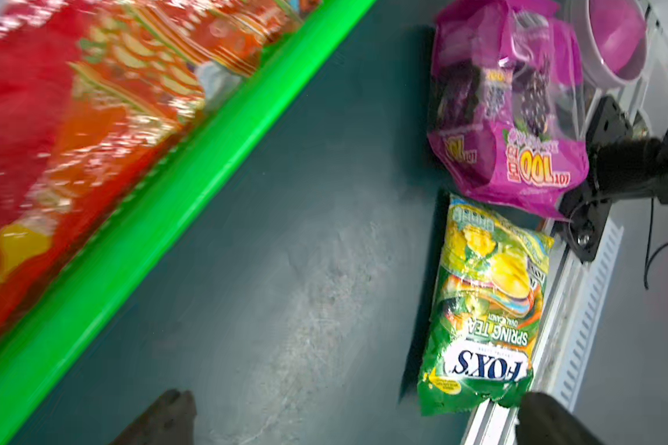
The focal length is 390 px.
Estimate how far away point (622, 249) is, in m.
0.489
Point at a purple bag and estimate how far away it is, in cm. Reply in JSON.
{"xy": [504, 101], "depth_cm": 29.9}
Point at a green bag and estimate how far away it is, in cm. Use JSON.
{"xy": [488, 293], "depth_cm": 32.4}
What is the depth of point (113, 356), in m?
0.215
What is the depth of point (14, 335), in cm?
13.1
